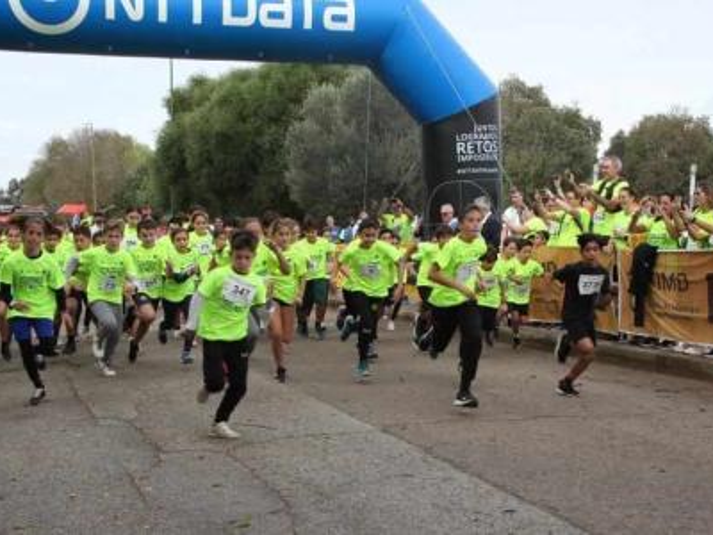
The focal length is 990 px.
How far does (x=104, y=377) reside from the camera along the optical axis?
10.3 meters

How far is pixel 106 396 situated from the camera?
8981mm

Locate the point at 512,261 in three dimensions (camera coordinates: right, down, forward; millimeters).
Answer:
(2048, -82, 13122)

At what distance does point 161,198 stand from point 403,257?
56.7 meters

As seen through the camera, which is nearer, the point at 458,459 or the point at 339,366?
the point at 458,459

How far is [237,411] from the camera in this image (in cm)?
807

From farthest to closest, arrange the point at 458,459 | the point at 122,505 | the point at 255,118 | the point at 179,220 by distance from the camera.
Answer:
the point at 255,118, the point at 179,220, the point at 458,459, the point at 122,505

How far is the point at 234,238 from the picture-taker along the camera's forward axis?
7.38 meters

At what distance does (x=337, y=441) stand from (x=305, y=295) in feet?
26.5

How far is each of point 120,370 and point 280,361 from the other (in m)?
2.11

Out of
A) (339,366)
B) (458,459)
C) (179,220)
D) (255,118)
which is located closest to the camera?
(458,459)

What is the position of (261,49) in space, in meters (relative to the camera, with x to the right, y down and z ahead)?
(-1.41, -3.23, 14.68)

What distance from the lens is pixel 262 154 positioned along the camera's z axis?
55.2 metres

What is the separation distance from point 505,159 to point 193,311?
48894 mm

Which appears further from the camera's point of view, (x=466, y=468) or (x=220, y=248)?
(x=220, y=248)

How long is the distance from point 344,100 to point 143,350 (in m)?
30.8

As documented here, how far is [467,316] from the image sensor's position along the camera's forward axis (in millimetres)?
8521

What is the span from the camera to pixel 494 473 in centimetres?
588

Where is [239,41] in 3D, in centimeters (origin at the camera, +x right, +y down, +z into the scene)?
(-170, -328, 1443)

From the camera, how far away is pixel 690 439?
272 inches

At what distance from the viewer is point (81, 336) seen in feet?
48.9

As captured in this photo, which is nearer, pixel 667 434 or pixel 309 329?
pixel 667 434

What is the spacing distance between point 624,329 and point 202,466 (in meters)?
7.09
